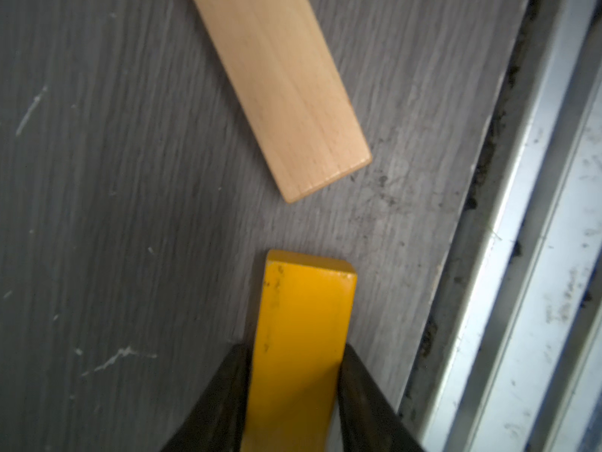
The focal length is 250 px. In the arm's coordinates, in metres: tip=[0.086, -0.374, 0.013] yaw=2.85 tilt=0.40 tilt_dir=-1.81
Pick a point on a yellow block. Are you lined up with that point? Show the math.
Yellow block: at (309, 284)
Where the gripper would land: (287, 360)
Offset right in the image ≈ 0.007 m
Offset up in the image ≈ 0.031 m
Image right, in the arm's axes = (cos(yaw), sin(yaw)) = (cos(2.85), sin(2.85)) = (-0.958, 0.287)
Image up, in the arm's axes = (-sin(yaw), cos(yaw)) = (-0.287, -0.958)
Move = offset right · image right + offset up · image up = 0.007 · (-0.958, 0.287) + 0.031 · (-0.287, -0.958) = (-0.016, -0.028) m
New position = tip + move = (0.086, -0.374) + (-0.016, -0.028) = (0.070, -0.402) m
Distance to move = √((-0.016)² + (-0.028)²) = 0.032 m
Lined up (within 0.02 m)? 0.032 ≥ 0.02, so no
